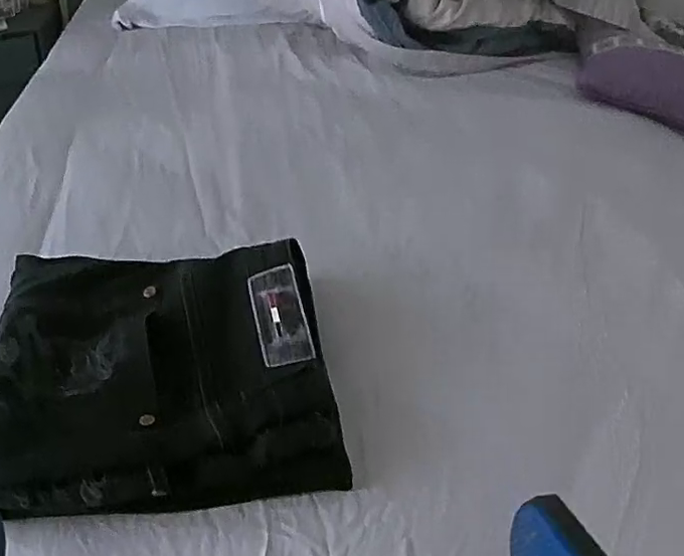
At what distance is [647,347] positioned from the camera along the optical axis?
56.7 centimetres

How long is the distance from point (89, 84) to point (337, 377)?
79.8cm

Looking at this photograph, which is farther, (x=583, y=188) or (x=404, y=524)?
(x=583, y=188)

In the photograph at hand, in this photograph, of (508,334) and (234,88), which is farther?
(234,88)

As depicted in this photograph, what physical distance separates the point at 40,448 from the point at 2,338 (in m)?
0.104

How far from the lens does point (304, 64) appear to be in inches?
45.21

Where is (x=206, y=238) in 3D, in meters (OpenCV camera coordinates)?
(-0.144, -0.042, 0.648)

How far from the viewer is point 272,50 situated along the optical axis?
1208 millimetres

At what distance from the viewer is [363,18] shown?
3.446 ft

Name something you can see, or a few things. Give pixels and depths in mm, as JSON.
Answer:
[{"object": "purple cushion", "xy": [668, 89], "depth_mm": 1059}]

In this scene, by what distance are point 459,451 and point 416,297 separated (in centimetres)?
18.3

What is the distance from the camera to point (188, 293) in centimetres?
46.9

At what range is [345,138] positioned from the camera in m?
0.882

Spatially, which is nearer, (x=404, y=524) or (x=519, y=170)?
(x=404, y=524)

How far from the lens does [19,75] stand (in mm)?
1690

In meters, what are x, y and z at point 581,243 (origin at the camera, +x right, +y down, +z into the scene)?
(0.290, -0.042, 0.704)

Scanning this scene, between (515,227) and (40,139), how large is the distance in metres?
0.669

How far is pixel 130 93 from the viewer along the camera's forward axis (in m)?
0.975
